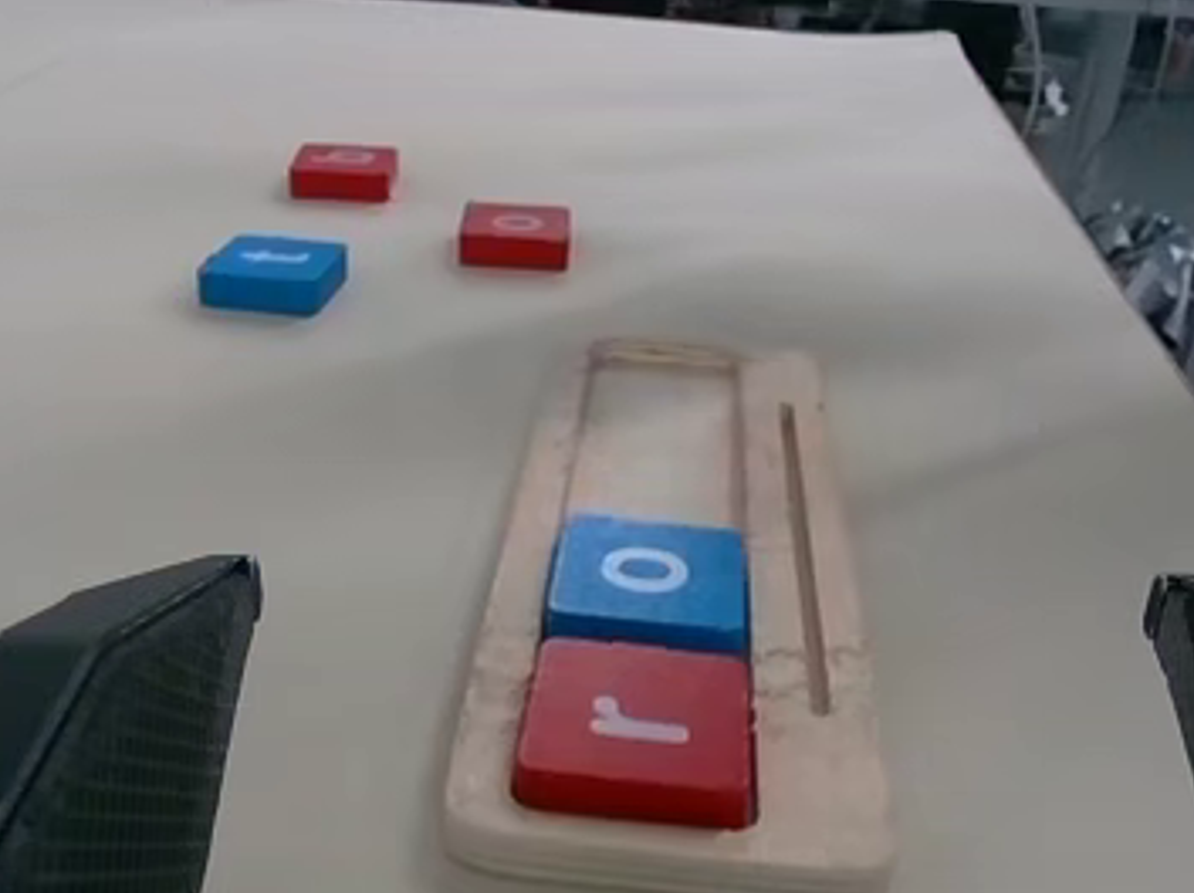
How wide should I open the fingers to get around the red tile at <637, 732> in centimetres?
2.9 centimeters
Which one's nearer, the blue tile at <630, 580> or the wooden tray?
The blue tile
depth from camera for the red tile at <637, 732>
(in centimetres)
17.1 centimeters
